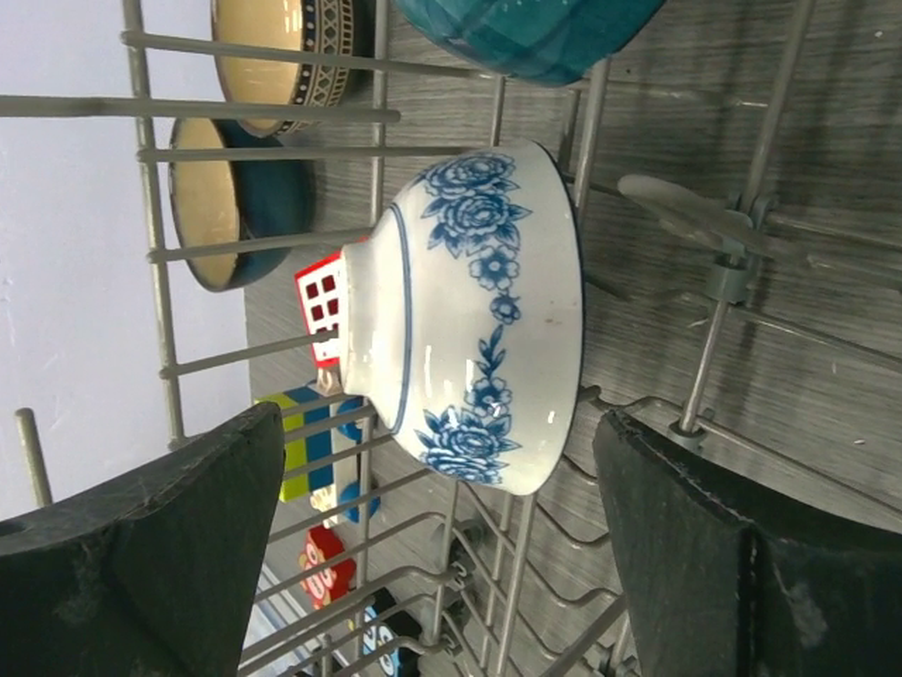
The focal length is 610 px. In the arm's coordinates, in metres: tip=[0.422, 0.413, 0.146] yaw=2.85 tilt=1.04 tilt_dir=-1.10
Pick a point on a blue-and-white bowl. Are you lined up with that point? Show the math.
Blue-and-white bowl: pixel (481, 318)
Where the gripper would land, going straight down: (489, 406)
Error right in the picture ≈ -0.002 m
Error up in the picture ≈ 0.023 m
Picture right, in the arm's axes = (cos(yaw), sin(yaw)) = (cos(2.85), sin(2.85)) = (-0.958, 0.287)
Picture up, in the arm's axes = (-sin(yaw), cos(yaw)) = (-0.287, -0.958)
Move = error right × picture right + error up × picture up = -0.002 × (-0.958, 0.287) + 0.023 × (-0.287, -0.958) = (-0.005, -0.023) m
Target = tip + move = (0.422, 0.413) + (-0.005, -0.023) = (0.417, 0.390) m
Distance to move = √((-0.005)² + (-0.023)²) = 0.024 m
Lined up (within 0.02 m)? 0.024 ≥ 0.02, so no
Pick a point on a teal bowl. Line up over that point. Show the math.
Teal bowl: pixel (530, 28)
Where the gripper would land, going straight down: (489, 406)
Error right in the picture ≈ 0.008 m
Error up in the picture ≈ 0.091 m
Picture right, in the arm's axes = (cos(yaw), sin(yaw)) = (cos(2.85), sin(2.85)) = (-0.958, 0.287)
Picture up, in the arm's axes = (-sin(yaw), cos(yaw)) = (-0.287, -0.958)
Move = error right × picture right + error up × picture up = 0.008 × (-0.958, 0.287) + 0.091 × (-0.287, -0.958) = (-0.034, -0.085) m
Target = tip + move = (0.422, 0.413) + (-0.034, -0.085) = (0.388, 0.328) m
Distance to move = √((-0.034)² + (-0.085)²) = 0.092 m
Already lined up (within 0.02 m)? 0.092 ≥ 0.02, so no
